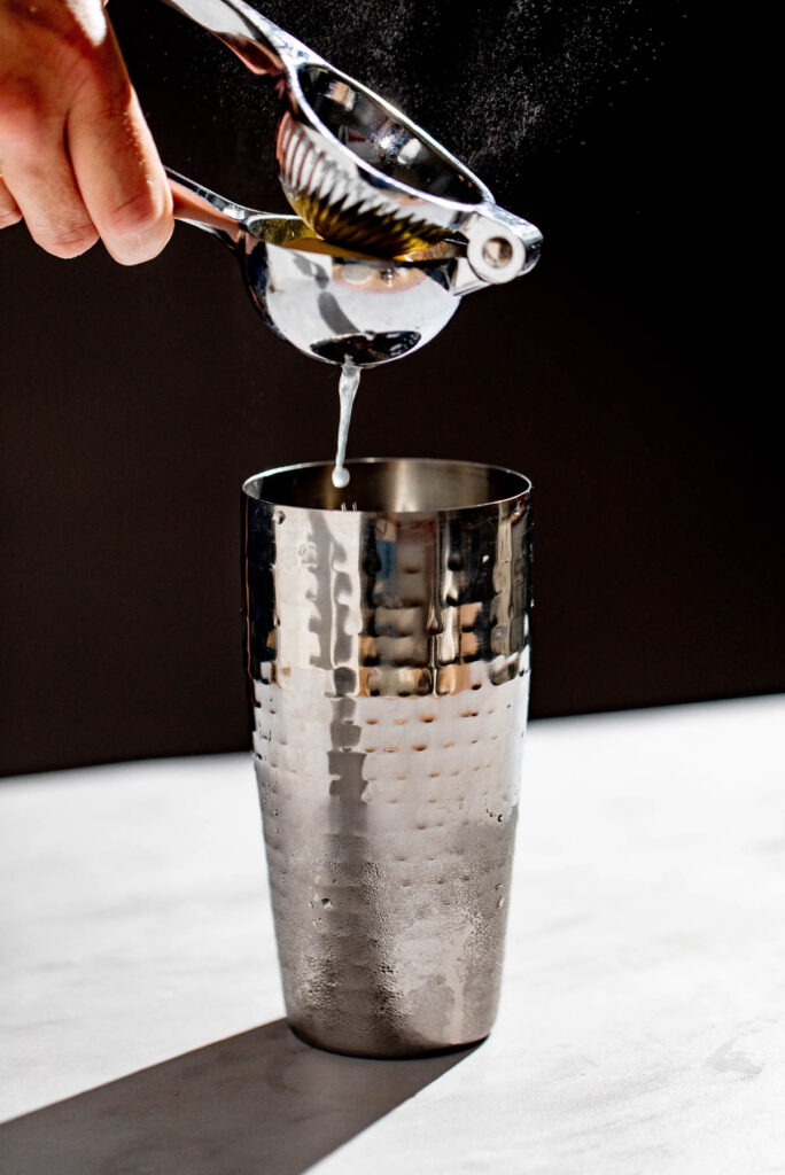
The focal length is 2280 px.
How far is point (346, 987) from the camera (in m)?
0.693
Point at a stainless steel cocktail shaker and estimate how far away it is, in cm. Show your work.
Location: (389, 741)
Opposite edges: (389, 464), (389, 1051)
Span in pixels = 1051 - 464 = 587 px
Real span ≈ 17.5 cm
Depth = focal length * real span / span in pixels = 2280 * 17.5 / 587 = 68.0 cm
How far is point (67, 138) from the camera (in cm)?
63.9
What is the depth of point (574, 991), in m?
0.731
